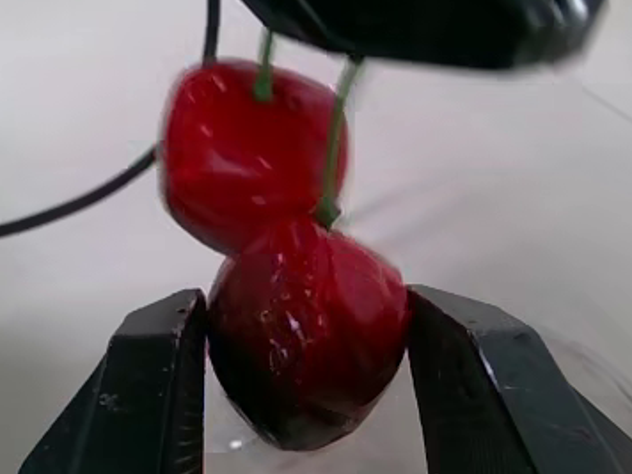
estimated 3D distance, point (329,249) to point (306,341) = 12 millimeters
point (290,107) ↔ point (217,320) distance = 29 millimeters
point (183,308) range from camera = 93 millimeters
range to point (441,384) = 89 millimeters
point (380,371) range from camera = 87 millimeters
